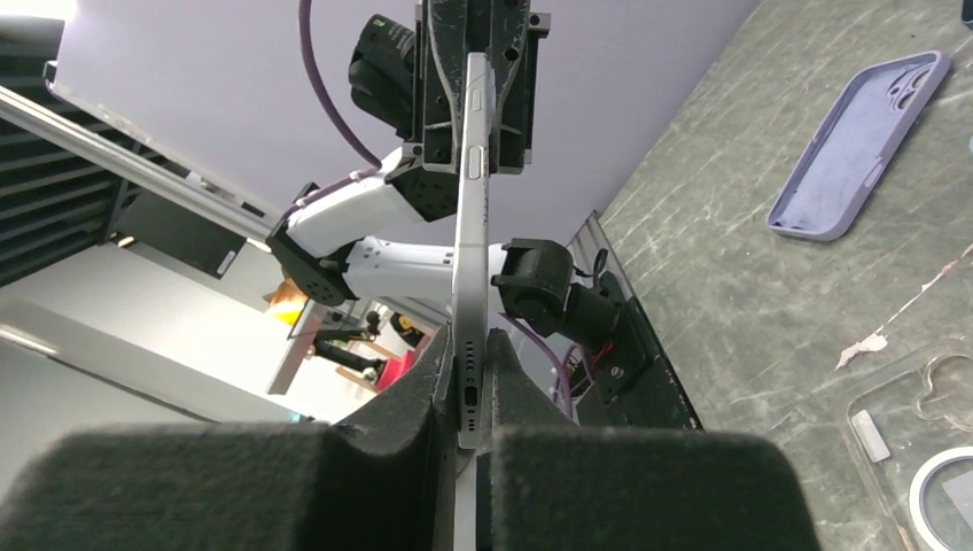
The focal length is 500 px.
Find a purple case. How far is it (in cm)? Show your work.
Location: (886, 94)
Opposite edges: (796, 237), (910, 56)
Apparent size = sqrt((910 - 796)^2 + (237 - 56)^2) = 214 px
Actual size: about 16.2 cm
Distance = focal length * actual size / apparent size = 500 * 16.2 / 214 = 37.9 cm
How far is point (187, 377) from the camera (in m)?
3.293
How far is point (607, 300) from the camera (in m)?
0.564
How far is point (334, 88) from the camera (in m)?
0.741
